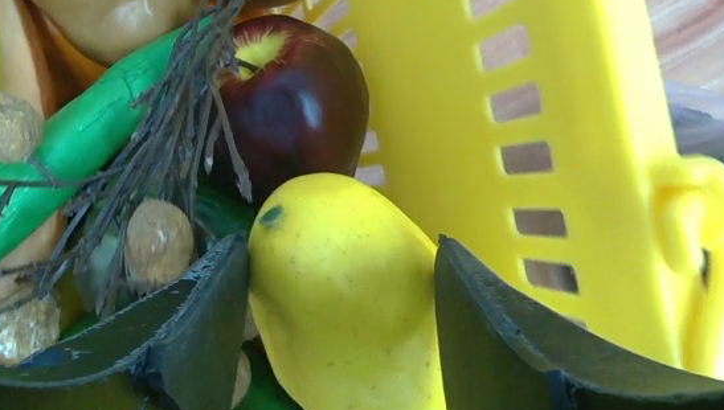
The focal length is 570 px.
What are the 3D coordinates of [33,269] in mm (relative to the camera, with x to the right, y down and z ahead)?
(-104, 20, 178)

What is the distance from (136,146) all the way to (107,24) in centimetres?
5.5

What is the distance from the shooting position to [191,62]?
7.15 inches

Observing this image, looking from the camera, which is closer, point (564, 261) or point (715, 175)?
point (715, 175)

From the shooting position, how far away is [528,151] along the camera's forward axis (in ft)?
0.526

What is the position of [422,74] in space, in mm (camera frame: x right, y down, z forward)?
(21, -46, 198)

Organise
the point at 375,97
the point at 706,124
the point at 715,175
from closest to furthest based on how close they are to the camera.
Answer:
the point at 715,175
the point at 375,97
the point at 706,124

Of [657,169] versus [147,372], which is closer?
[147,372]

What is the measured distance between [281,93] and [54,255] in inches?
3.52

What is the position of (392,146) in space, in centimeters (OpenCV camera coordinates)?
(1.2, -2.4, 23.1)

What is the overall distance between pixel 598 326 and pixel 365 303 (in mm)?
64

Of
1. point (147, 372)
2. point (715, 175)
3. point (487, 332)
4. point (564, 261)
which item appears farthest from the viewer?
point (564, 261)

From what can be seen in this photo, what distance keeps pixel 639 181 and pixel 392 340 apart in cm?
6.7

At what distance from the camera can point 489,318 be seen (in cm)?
9.3

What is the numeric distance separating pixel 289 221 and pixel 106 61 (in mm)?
120

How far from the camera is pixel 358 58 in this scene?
0.240 meters

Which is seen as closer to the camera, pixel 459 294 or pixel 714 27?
pixel 459 294

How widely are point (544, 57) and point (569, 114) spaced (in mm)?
16

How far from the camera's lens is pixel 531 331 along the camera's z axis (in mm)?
88

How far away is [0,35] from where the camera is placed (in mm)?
192

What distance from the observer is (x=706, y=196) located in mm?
124

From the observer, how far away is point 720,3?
0.462 m

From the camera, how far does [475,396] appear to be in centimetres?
9.7
